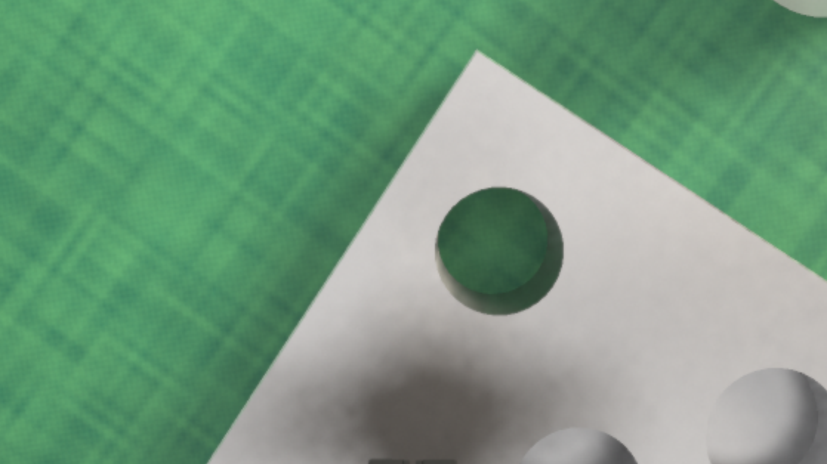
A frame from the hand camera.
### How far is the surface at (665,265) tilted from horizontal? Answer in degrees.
0 deg

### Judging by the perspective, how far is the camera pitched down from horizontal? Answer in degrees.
84 deg

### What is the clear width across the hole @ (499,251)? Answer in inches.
1.1 inches

